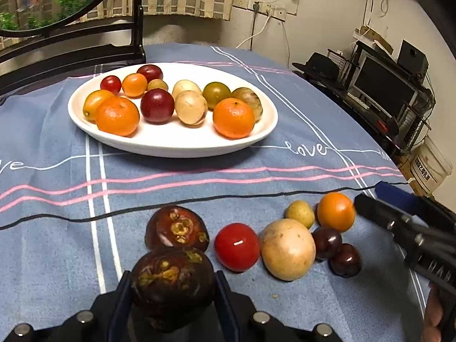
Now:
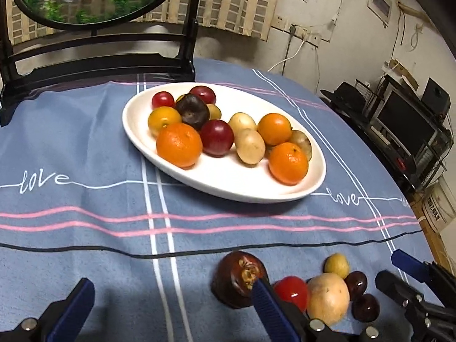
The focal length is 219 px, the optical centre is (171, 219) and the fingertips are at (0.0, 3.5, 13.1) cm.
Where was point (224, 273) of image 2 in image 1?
[153, 228]
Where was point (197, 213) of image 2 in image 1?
[135, 175]
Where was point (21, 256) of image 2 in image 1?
out of view
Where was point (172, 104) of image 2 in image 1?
[119, 85]
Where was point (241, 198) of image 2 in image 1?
[179, 154]
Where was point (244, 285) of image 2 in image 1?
[174, 238]
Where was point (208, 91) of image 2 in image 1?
[155, 68]
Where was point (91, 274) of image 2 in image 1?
[34, 240]
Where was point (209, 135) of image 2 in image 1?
[148, 104]
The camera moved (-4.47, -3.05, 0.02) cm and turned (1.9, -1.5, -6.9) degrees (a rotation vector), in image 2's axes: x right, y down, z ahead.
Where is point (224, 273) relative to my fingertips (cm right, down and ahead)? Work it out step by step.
Same point in image 1: (153, 228)
Lens distortion: small
Corrected for the turn = (153, 228) rotated by (-1.9, 1.5, 6.9) degrees = (157, 233)
Disparity in x = 157 - 224 = -67 px
Pixels from centre = 157 - 171 = -14 px
Depth = (focal length × move right - pixels from centre × move ahead) / disparity = (219 × (-4.47) - (-14) × 0.02) / (-67) = (-978.93 - (-0.28)) / (-67) = -978.65 / (-67) = 14.6 cm
Right of the camera ≈ 3.6 cm
Down from the camera ≈ 3.8 cm
Offset = (right, down, depth) - fingertips = (3.6, 3.8, 14.6) - (0.0, 3.5, 13.1) = (3.6, 0.3, 1.5) cm
Would closing now pinch that exact spot? maybe
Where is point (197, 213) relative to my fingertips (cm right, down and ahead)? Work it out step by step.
Same point in image 1: (135, 175)
Lens distortion: small
Corrected for the turn = (135, 175) rotated by (-1.9, 1.5, 6.9) degrees = (146, 179)
Disparity in x = 146 - 197 = -51 px
Pixels from centre = 146 - 171 = -25 px
Depth = (focal length × move right - pixels from centre × move ahead) / disparity = (219 × (-4.47) - (-25) × 0.02) / (-51) = (-978.93 - (-0.5)) / (-51) = -978.43 / (-51) = 19.2 cm
Right of the camera = (x - centre x) × depth / focal length = (197 - 171) × 19.2 / 219 = 2.3 cm
Down from the camera = (y - centre y) × depth / focal length = (213 - 219) × 19.2 / 219 = -0.5 cm
Offset = (right, down, depth) - fingertips = (2.3, -0.5, 19.2) - (0.0, 3.5, 13.1) = (2.3, -4.0, 6.1) cm
Would closing now pinch that exact spot? no
